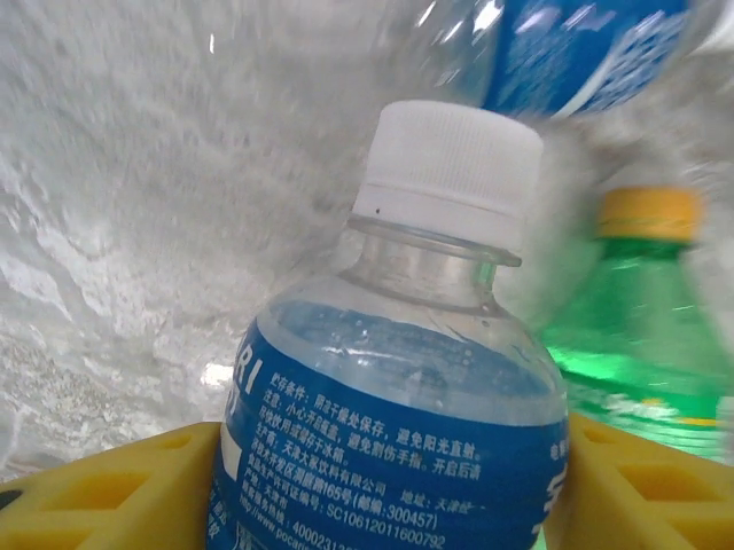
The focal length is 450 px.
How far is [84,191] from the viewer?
6.47 inches

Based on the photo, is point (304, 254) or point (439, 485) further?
point (304, 254)

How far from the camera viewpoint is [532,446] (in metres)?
0.068

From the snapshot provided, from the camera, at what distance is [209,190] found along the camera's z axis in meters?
0.166

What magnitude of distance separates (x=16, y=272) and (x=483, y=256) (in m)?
0.177

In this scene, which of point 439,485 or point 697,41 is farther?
point 697,41

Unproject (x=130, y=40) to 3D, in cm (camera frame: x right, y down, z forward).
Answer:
(-8.5, -8.3, 15.6)

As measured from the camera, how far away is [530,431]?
6.9cm

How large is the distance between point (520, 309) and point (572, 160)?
0.061 m

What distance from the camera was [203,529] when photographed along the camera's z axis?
0.077m

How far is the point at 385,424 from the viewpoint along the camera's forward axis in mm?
63

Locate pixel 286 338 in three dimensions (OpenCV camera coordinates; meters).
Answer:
(-0.014, 0.010, 0.073)

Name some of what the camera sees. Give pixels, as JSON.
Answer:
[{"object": "clear plastic bottle", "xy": [390, 413]}]

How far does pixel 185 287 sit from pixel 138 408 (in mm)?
54

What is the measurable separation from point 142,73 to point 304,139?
61mm

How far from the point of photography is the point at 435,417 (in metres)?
0.064

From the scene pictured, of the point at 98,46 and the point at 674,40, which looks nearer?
the point at 674,40

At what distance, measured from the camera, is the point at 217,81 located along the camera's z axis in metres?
0.160
